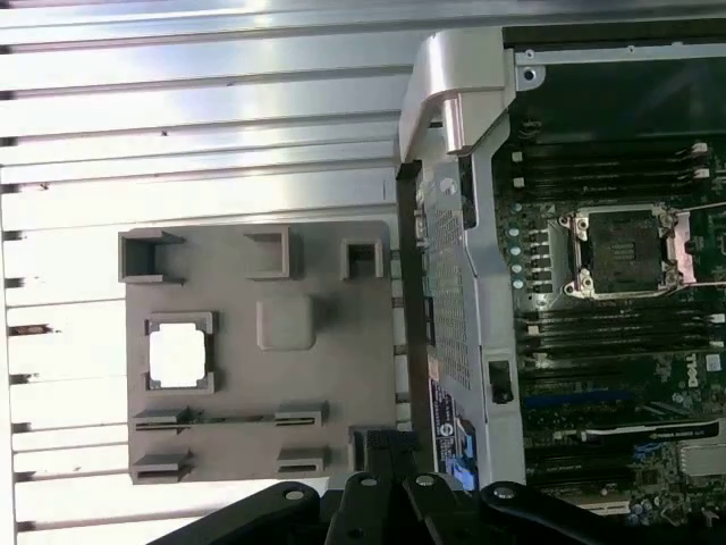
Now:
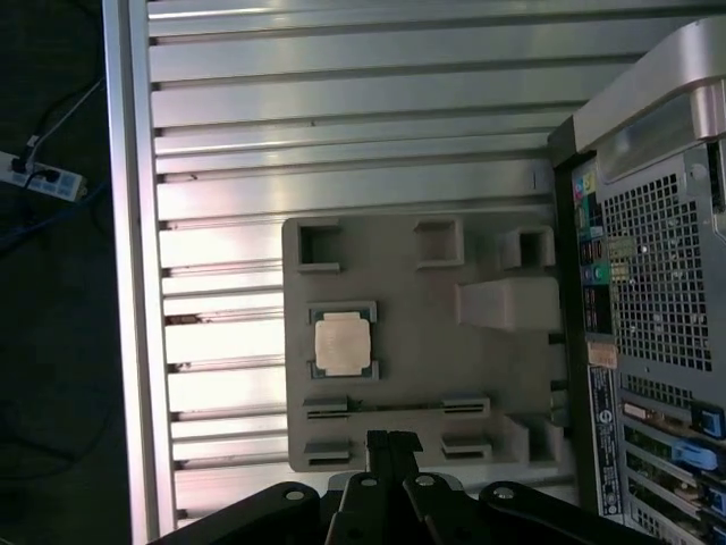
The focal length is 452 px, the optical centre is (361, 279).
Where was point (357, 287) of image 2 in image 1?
[199, 298]
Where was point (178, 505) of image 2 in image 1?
[19, 518]
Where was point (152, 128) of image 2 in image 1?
[1, 138]
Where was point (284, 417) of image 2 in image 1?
[125, 428]
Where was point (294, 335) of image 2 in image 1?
[133, 346]
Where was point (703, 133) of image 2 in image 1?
[451, 147]
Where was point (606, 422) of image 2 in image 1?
[447, 436]
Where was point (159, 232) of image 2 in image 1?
[4, 242]
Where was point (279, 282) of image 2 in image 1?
[123, 292]
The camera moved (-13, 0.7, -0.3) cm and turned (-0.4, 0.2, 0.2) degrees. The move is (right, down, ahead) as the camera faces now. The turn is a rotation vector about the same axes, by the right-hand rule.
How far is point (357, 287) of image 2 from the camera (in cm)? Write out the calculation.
Match in image 1: (199, 298)
Lens distortion: small
With the camera's turn undone = (199, 298) rotated by (0.4, -0.2, -0.2) degrees = (197, 295)
Parallax in x = 197 - 357 = -160 px
Pixels from centre = 197 - 361 = -164 px
Depth = (focal length × move right - pixels from centre × move ahead) / parallax = (452 × (-13) - (-164) × (-0.3)) / (-160) = (-5876 - 49.2) / (-160) = -5925.2 / (-160) = 37.0 cm
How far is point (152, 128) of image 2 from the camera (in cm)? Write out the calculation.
Match in image 1: (1, 138)
Lens distortion: small
With the camera's turn undone = (1, 138) rotated by (0.4, -0.2, -0.2) degrees = (-3, 135)
Parallax in x = -3 - 152 = -155 px
Pixels from centre = -3 - 361 = -364 px
Depth = (focal length × move right - pixels from centre × move ahead) / parallax = (452 × (-13) - (-364) × (-0.3)) / (-155) = (-5876 - 109.2) / (-155) = -5985.2 / (-155) = 38.6 cm
